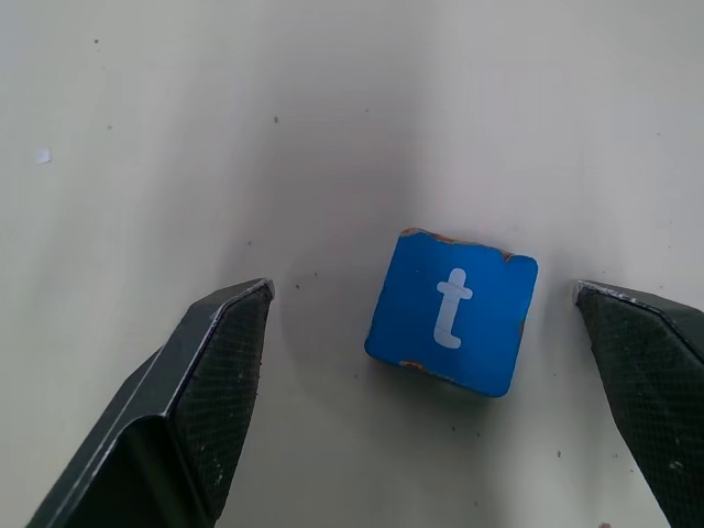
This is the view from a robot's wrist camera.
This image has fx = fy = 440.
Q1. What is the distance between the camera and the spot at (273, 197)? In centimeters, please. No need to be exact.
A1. About 12 cm.

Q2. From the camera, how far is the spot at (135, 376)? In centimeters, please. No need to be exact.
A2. Approximately 6 cm.

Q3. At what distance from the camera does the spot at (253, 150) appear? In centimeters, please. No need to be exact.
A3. 12 cm or so.

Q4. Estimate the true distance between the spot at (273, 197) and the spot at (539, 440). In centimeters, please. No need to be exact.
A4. About 9 cm apart.

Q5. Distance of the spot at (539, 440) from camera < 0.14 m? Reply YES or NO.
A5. YES

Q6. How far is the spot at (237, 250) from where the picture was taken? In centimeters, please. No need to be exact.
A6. It's 11 cm away.

